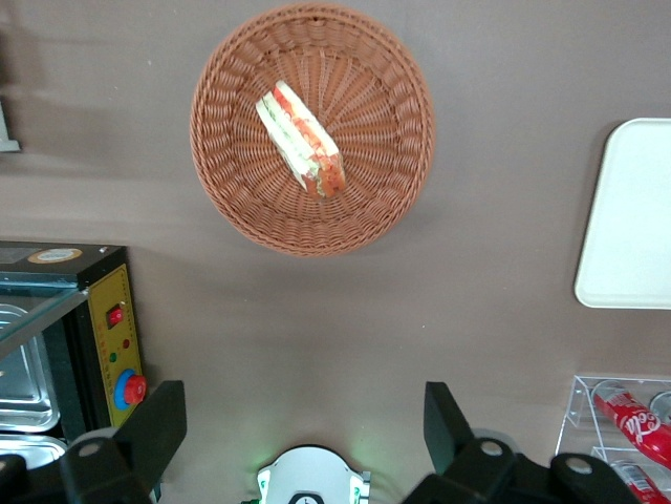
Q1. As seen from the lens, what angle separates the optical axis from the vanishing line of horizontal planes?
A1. About 71°

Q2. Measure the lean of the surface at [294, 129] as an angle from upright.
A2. About 42°

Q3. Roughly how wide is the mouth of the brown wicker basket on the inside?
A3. About 274 millimetres

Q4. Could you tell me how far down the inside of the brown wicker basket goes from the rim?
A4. About 46 millimetres

